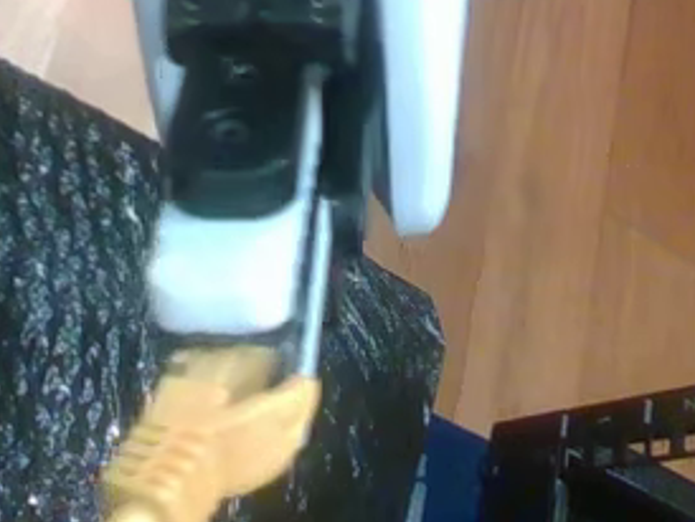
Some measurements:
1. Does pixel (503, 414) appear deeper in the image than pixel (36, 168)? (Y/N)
Y
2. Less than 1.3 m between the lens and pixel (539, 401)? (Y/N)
N
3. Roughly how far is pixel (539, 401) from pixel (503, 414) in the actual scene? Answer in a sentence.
It comes to 0.07 m.
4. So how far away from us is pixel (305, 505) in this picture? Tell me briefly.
Depth: 0.57 m.
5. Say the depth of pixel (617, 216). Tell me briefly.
Looks like 2.11 m.
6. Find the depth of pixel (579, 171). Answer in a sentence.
That's 2.08 m.
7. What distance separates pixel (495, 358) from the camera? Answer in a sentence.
It's about 1.91 m away.
